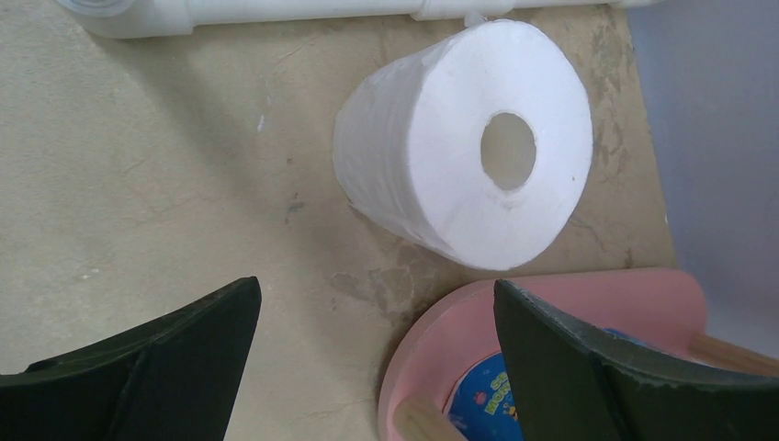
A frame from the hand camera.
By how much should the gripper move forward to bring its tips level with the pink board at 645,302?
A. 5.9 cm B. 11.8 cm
B. 11.8 cm
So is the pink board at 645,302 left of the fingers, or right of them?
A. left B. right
B. right
